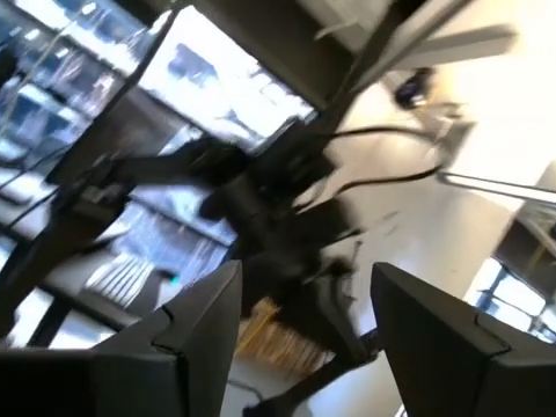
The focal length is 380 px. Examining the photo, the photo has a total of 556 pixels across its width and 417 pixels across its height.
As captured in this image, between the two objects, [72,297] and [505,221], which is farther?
[505,221]

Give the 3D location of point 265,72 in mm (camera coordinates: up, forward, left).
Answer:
(1280, 3534, 118)

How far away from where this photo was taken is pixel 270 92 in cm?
359.3

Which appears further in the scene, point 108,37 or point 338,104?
point 108,37

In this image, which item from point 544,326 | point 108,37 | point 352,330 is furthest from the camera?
point 544,326

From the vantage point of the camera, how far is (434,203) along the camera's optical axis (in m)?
3.56

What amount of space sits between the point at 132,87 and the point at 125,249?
29.49 inches

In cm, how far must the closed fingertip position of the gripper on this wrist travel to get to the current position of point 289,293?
21.2

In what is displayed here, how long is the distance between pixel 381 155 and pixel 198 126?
1761 millimetres

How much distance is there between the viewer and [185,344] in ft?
0.20

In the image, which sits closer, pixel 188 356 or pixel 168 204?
pixel 188 356

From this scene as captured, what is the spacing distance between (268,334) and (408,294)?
4.02 metres

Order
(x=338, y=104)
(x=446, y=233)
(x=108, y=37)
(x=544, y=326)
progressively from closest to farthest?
(x=338, y=104), (x=108, y=37), (x=446, y=233), (x=544, y=326)

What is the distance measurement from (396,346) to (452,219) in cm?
374.8

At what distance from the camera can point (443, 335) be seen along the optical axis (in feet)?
0.23

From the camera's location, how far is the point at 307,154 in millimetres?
360

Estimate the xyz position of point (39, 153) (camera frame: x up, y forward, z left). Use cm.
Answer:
(43.7, 292.4, 189.4)

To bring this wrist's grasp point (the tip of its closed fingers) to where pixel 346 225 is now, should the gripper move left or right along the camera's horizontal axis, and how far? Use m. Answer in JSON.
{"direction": "right", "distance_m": 0.053}

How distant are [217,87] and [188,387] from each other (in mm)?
3640

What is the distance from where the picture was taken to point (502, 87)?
9.879 ft

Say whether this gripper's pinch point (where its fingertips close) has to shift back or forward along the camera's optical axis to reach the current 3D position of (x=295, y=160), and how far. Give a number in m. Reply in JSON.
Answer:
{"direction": "forward", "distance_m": 0.250}

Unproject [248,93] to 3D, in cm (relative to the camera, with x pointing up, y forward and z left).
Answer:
(108.9, 354.9, 28.3)

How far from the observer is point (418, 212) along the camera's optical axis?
3.60 metres

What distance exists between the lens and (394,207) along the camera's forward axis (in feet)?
12.01

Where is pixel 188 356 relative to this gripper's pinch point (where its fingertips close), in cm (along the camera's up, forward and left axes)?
(-0.4, -4.9, 2.3)

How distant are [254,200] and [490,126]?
3.63m

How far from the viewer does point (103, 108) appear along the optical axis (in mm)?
983
